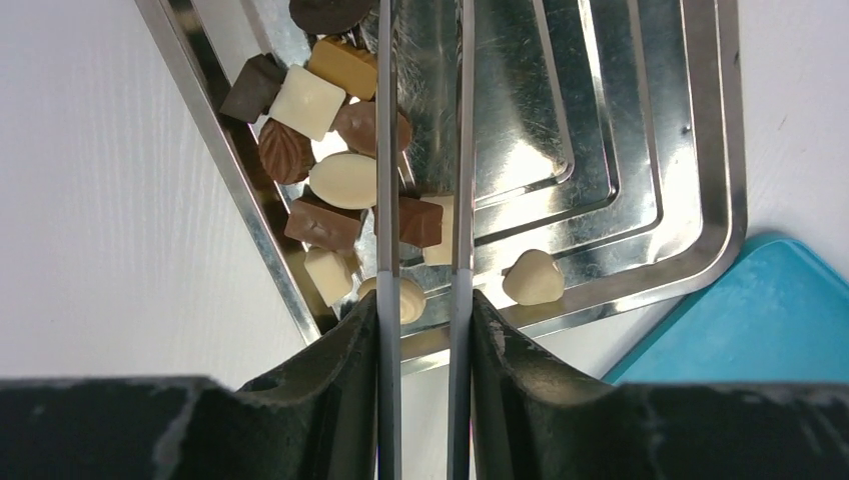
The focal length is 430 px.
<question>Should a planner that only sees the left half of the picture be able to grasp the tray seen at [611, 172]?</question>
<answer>no</answer>
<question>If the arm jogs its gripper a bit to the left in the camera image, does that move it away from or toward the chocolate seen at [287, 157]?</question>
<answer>toward</answer>
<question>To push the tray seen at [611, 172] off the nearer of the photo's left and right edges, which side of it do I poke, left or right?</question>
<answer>left</answer>
